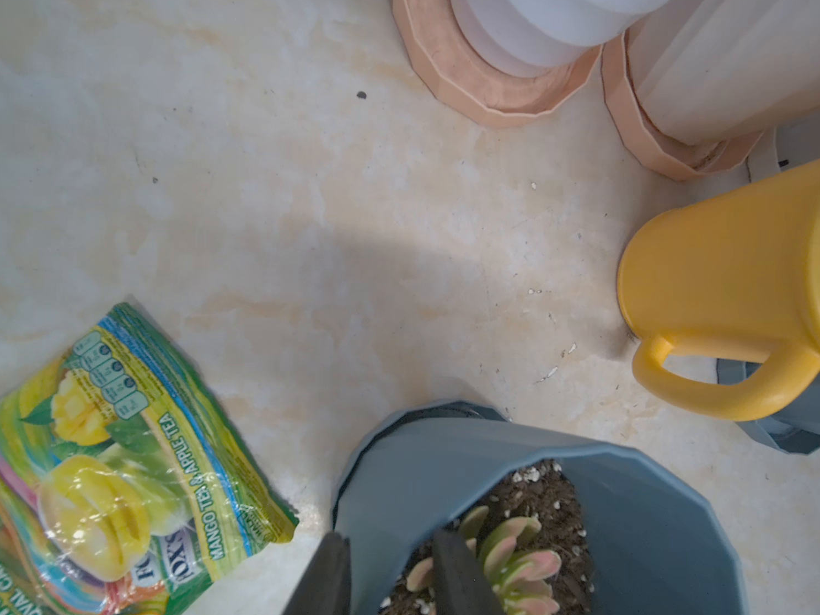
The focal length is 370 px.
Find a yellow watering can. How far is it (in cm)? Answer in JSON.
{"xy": [734, 284], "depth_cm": 18.3}
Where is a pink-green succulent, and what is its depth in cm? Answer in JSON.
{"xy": [517, 572], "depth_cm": 15.0}
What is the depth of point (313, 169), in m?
0.207
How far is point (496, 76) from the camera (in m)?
0.217
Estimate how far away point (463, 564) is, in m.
0.078
